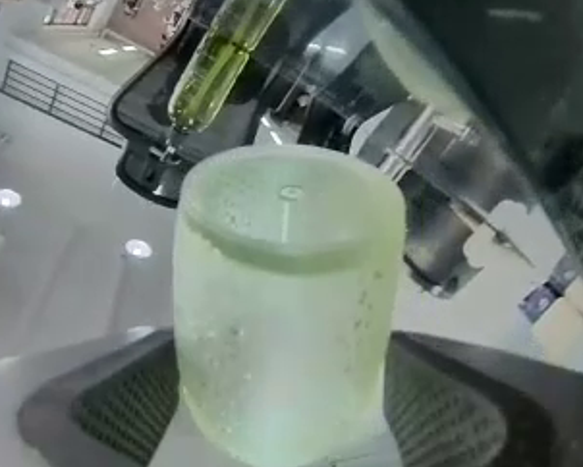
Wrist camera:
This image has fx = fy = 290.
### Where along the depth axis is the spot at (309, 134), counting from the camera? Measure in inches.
Around 55.1in.

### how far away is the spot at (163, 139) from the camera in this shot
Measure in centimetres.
The camera is 86.6cm from the spot at (163, 139).

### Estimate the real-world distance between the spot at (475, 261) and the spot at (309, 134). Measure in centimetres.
Around 102.3cm.

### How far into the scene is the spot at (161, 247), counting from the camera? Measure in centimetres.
It's 594.9cm away.

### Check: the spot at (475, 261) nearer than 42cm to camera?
No

